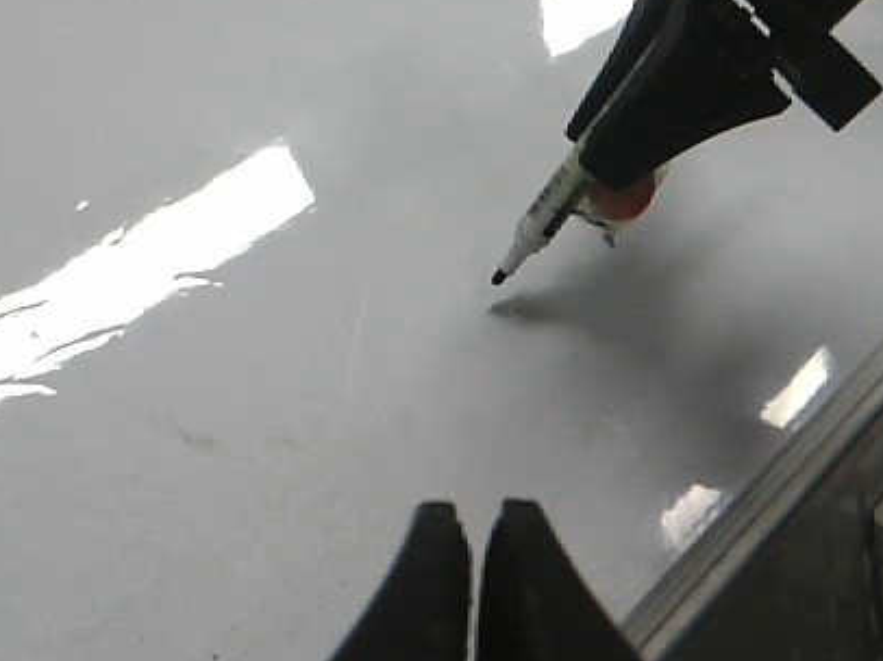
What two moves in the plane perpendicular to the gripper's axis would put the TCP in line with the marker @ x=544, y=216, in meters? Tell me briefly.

You'd move 0.030m to the right and 0.047m down.

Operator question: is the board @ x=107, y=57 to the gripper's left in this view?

Yes

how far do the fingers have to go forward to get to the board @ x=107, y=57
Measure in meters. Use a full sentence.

In the pointing direction, the distance still to close between the jaws and the board @ x=107, y=57 is 0.331m.

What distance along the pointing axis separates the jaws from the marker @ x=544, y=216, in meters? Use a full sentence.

Ignoring sideways offset, the marker @ x=544, y=216 is ahead of the fingertips along the gripper's pointing direction by 0.282m.

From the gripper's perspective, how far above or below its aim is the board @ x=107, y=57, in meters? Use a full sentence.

In the tool frame, the up-or-down offset from the tool line to the board @ x=107, y=57 is 0.003m up.

